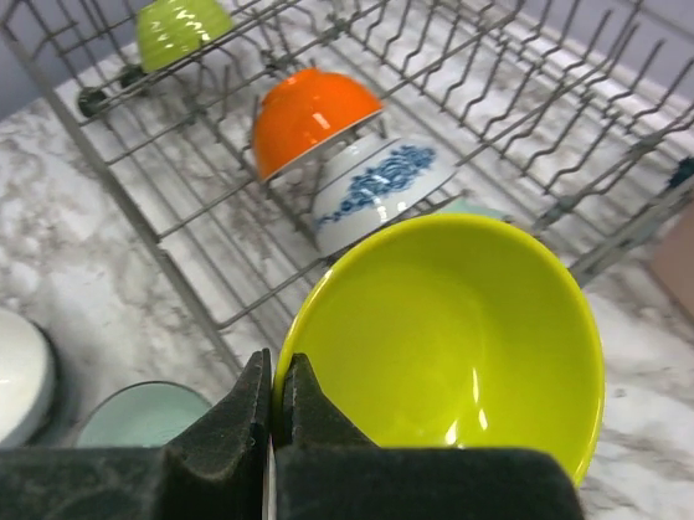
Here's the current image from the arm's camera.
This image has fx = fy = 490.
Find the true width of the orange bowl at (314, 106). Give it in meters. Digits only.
0.093
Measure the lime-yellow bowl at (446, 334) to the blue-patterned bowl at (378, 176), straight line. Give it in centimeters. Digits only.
16.6
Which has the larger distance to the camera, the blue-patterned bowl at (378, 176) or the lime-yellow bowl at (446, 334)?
blue-patterned bowl
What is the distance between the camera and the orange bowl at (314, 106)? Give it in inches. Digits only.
13.8
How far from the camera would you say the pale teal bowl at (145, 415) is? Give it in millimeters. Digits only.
334
